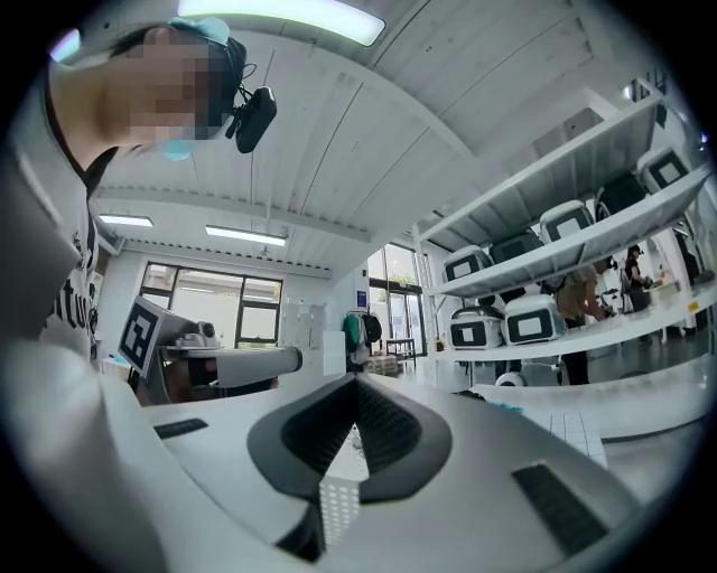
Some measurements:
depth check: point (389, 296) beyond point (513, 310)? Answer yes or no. Yes.
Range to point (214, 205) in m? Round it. 1.6 meters.
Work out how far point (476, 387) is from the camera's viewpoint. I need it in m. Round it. 1.0 meters.
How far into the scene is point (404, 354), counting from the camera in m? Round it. 3.8 meters.
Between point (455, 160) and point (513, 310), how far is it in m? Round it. 1.7 meters.
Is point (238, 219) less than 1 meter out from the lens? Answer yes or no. No.
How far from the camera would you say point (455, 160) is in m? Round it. 1.4 meters.
